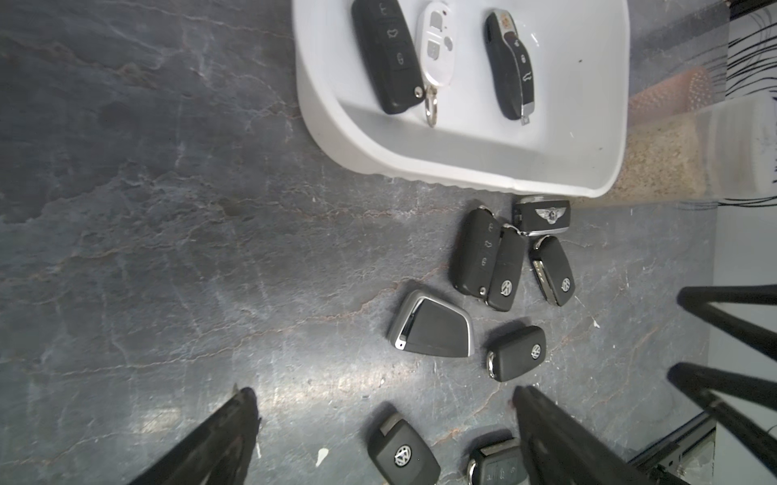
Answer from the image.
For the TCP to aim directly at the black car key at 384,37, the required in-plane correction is 0.0 cm to the left and 11.9 cm up.
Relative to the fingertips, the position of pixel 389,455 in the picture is lower.
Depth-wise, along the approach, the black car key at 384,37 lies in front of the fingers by 13.6 cm.
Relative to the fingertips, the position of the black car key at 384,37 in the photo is higher.
